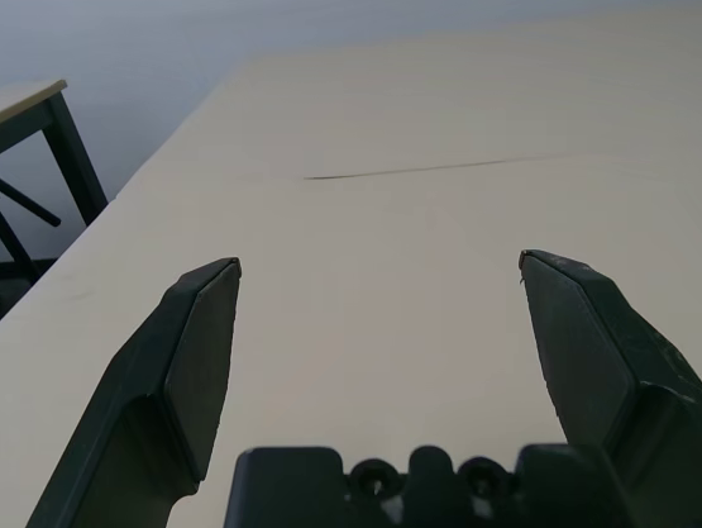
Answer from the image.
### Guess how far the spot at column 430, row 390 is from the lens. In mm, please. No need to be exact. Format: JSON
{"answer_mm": 228}

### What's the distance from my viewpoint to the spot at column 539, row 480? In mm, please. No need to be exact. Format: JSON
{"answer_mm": 63}

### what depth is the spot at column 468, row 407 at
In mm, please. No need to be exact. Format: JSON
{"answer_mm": 218}

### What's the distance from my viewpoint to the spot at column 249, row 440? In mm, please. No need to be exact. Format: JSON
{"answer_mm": 215}

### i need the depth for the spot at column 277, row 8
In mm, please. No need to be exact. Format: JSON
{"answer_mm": 1092}

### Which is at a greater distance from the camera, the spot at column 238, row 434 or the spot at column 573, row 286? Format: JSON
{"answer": "spot at column 238, row 434"}

